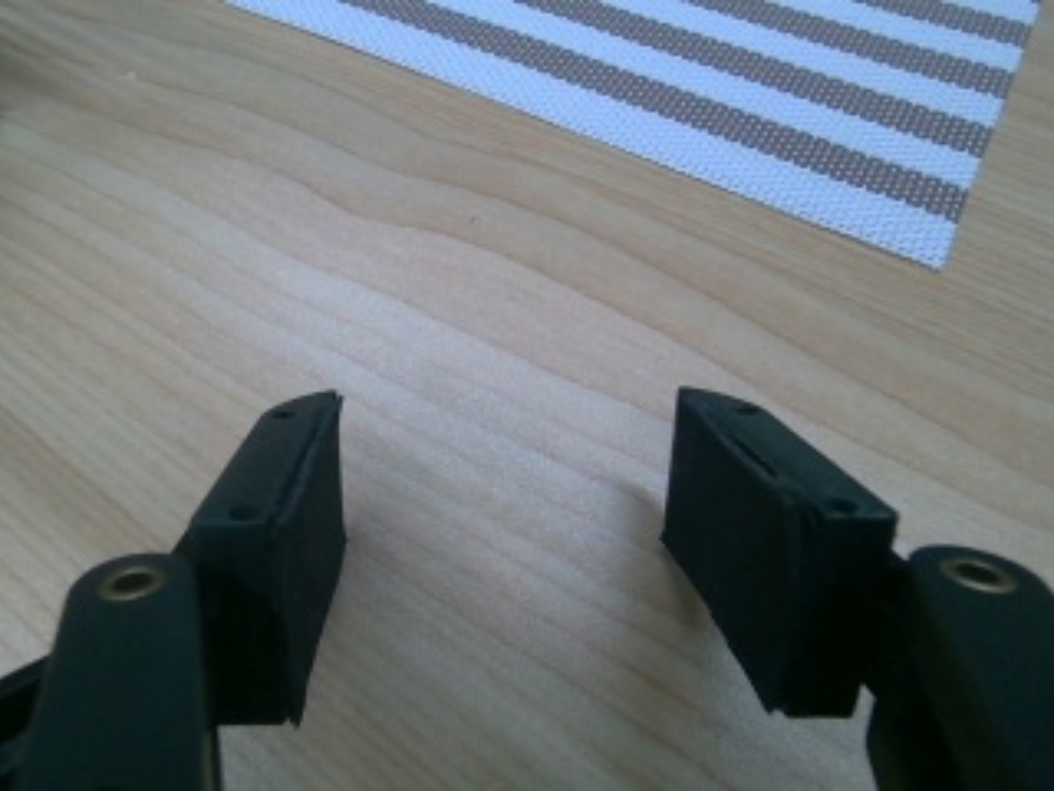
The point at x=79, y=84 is 0.0 centimetres above the work surface.
